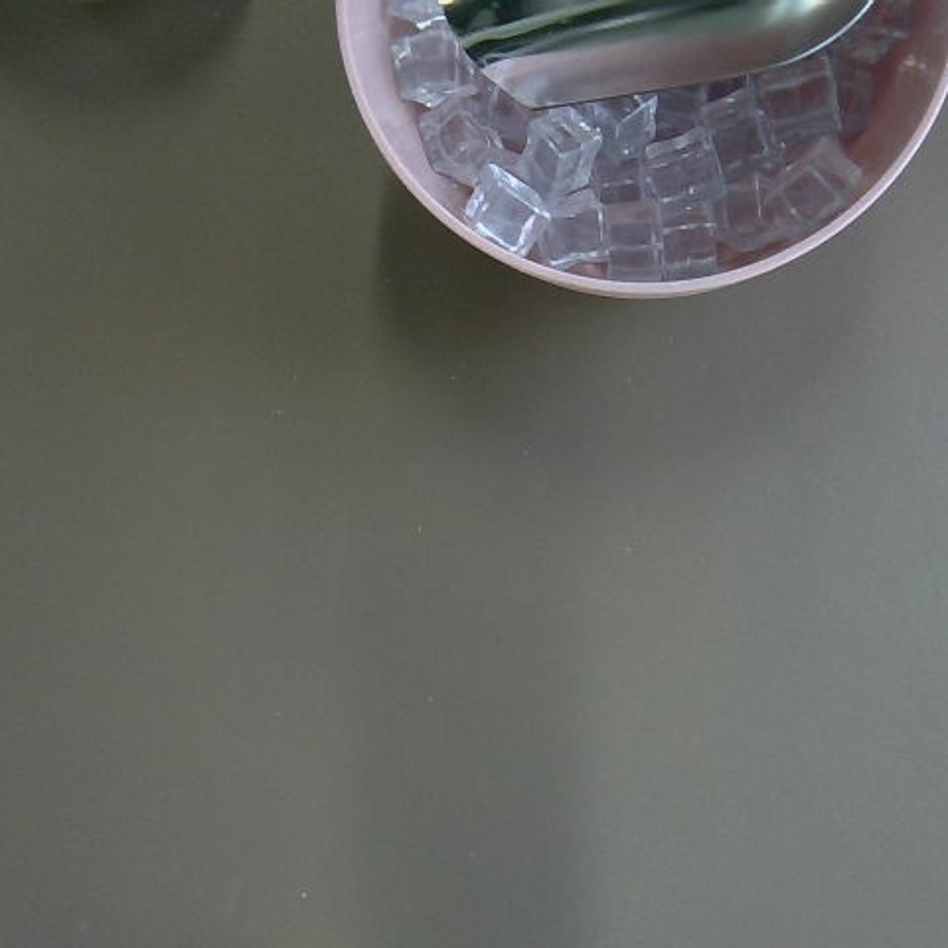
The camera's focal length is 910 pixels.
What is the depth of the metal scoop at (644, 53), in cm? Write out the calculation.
Physical span ~ 11.4 cm
Endpoints: (469, 53), (812, 53)
Span in the image = 812 - 469 = 343 px
Depth = focal length * physical span / span in the image = 910 * 11.4 / 343 = 30.2 cm
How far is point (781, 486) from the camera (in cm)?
37.3
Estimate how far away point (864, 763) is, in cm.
36.6
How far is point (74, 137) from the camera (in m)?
0.387
